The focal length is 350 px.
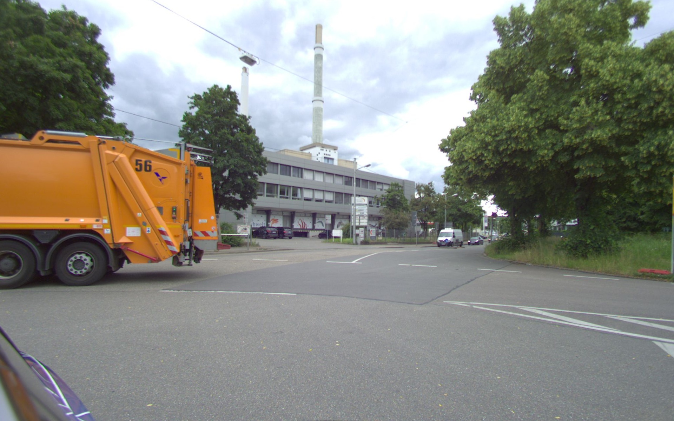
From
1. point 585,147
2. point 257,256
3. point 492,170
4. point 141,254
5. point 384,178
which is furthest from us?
point 384,178

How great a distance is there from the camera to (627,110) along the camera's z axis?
13.2m

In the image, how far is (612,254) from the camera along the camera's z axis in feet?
48.6

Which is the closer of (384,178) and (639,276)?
(639,276)

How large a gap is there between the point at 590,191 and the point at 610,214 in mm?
1644

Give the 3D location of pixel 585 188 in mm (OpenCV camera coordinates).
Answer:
(11846, -957, 16345)

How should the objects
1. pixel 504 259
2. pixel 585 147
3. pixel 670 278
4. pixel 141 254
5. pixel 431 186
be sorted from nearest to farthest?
pixel 141 254, pixel 670 278, pixel 585 147, pixel 504 259, pixel 431 186

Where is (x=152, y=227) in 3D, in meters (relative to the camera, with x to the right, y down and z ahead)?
(-4.32, 0.42, 8.47)

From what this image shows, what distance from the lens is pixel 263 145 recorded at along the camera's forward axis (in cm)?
2755

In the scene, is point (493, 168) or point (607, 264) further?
point (493, 168)

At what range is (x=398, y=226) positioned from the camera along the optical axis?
47.8 m

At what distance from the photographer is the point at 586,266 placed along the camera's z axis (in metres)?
14.2

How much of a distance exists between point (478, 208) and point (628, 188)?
59231mm

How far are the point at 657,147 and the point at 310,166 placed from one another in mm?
48168

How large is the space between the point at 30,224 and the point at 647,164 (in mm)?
18999

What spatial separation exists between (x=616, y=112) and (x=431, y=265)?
9035 mm

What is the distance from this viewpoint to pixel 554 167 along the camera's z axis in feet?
50.0

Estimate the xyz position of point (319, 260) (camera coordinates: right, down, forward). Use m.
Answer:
(-0.55, 2.22, 15.67)

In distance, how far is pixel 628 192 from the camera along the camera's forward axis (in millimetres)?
16206

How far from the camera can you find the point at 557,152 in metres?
15.2

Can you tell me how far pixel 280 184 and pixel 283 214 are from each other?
607cm

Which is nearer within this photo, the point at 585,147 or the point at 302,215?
the point at 585,147

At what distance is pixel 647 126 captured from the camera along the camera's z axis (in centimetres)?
1289
